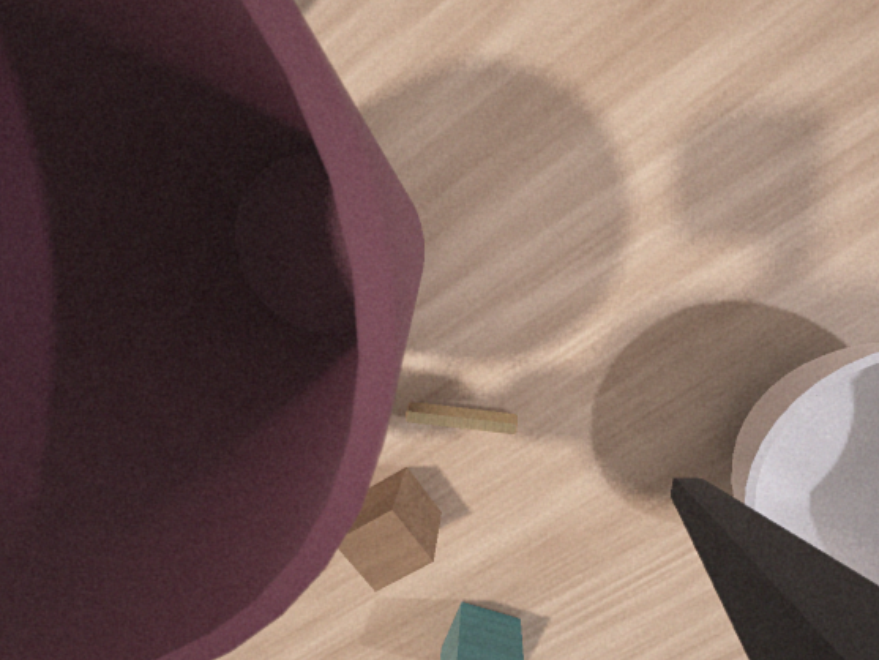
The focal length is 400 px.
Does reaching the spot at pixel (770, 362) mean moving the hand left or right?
right
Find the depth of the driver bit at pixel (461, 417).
13.4 cm
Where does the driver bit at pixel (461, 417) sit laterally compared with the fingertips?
left by 0.5 cm
